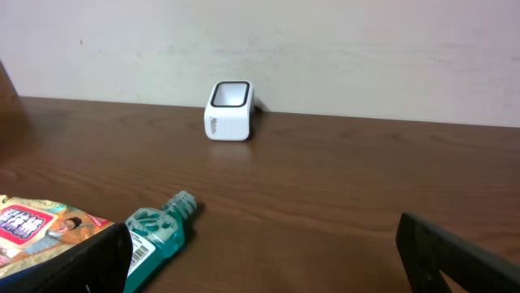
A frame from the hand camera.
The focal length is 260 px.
Compute the offset of the blue mouthwash bottle from the fingertips (where they meet when closed) in the camera frame, x right, y down, z forward, in millimetres.
Answer: (-111, 51, 188)
